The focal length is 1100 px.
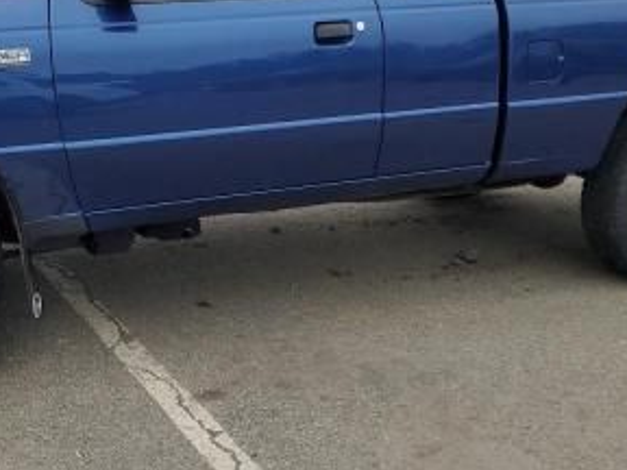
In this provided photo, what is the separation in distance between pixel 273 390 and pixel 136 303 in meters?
1.04

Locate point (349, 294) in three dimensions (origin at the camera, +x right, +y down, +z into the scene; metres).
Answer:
(0.15, 0.26, 4.90)

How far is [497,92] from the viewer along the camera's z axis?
14.9 ft

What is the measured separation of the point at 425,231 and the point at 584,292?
3.65 feet

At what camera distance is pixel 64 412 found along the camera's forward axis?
3.63 metres

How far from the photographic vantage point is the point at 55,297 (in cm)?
471

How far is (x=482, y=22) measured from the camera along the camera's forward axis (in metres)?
4.43

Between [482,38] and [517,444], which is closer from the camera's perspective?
[517,444]

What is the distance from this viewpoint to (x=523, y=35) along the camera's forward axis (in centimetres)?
453

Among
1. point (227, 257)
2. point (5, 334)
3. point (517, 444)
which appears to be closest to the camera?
point (517, 444)

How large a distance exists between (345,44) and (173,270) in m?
1.56

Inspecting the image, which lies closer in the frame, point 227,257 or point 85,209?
point 85,209

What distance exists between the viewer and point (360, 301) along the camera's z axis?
4819 mm

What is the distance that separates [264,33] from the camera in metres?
3.93

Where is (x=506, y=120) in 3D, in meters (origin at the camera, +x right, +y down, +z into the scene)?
(0.78, -0.47, 4.60)

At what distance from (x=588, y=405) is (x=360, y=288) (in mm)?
1354

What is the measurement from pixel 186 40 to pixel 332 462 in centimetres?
150

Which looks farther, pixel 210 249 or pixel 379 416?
pixel 210 249

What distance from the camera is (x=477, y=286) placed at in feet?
16.7

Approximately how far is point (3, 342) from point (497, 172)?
215cm

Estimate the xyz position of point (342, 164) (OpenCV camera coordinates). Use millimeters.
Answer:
(111, -274, 4265)

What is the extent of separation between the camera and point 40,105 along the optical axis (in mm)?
3582

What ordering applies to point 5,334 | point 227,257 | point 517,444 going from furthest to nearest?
point 227,257 > point 5,334 > point 517,444
